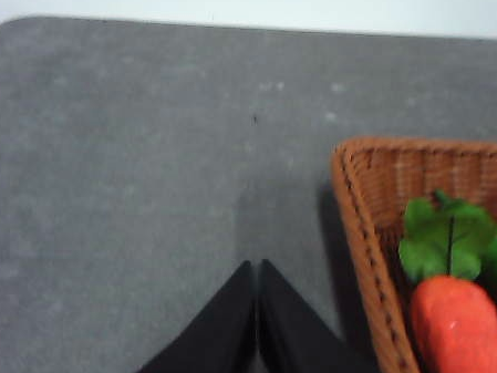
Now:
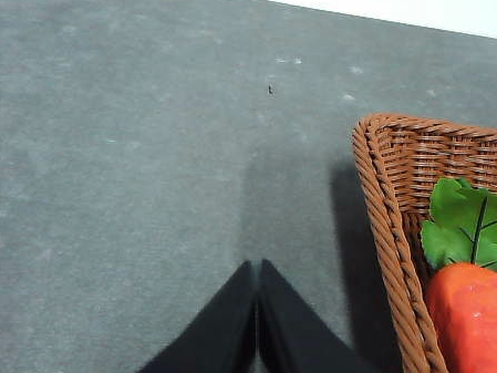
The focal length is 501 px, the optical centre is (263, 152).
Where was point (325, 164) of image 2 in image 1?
[312, 187]
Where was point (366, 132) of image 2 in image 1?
[343, 158]
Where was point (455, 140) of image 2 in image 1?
[428, 155]
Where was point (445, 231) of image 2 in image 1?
[421, 247]
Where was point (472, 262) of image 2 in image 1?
[448, 274]
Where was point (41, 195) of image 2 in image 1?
[47, 250]
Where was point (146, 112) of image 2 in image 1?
[139, 155]
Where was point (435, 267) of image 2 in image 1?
[415, 281]
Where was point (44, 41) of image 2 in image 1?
[38, 96]
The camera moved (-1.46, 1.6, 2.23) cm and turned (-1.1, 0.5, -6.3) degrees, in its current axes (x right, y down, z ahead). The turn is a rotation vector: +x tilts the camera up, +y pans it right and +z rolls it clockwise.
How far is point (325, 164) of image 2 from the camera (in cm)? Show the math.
Match in image 1: (312, 187)
Lens distortion: small
Without the rotation = (312, 187) rotated by (1.1, -0.5, 6.3) degrees = (304, 182)
Disparity in x = 304 − 325 = -21 px
Pixels from centre = 304 − 263 = 41 px
Depth = (focal length × move right − pixels from centre × move ahead) ÷ disparity = (501 × (-1.46) − 41 × 2.23) ÷ (-21) = (-731.46 − 91.43) ÷ (-21) = -822.89 ÷ (-21) = 39.2 cm
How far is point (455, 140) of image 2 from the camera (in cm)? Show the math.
Match in image 1: (428, 155)
Lens distortion: small
Without the rotation = (428, 155) rotated by (1.1, -0.5, 6.3) degrees = (422, 163)
Disparity in x = 422 − 455 = -33 px
Pixels from centre = 422 − 263 = 159 px
Depth = (focal length × move right − pixels from centre × move ahead) ÷ disparity = (501 × (-1.46) − 159 × 2.23) ÷ (-33) = (-731.46 − 354.57) ÷ (-33) = -1086.03 ÷ (-33) = 32.9 cm
